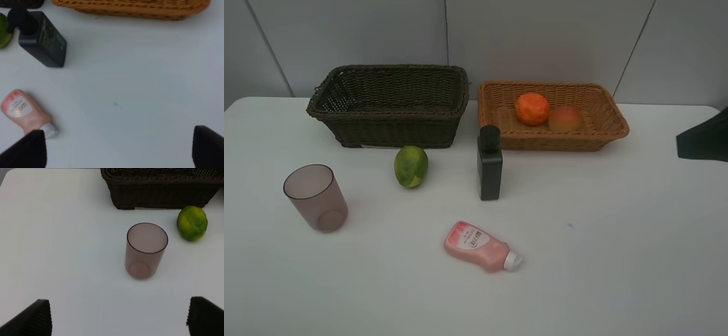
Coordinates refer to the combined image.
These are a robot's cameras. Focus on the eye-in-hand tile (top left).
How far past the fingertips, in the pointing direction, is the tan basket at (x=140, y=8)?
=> 29.9 centimetres.
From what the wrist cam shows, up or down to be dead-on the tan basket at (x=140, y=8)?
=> Up.
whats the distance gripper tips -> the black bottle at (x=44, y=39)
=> 28.1 centimetres.
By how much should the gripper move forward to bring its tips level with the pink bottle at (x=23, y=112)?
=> 23.3 centimetres.
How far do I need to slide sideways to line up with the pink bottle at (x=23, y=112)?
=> 16.2 centimetres to the left.
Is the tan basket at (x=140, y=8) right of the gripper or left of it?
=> Right.
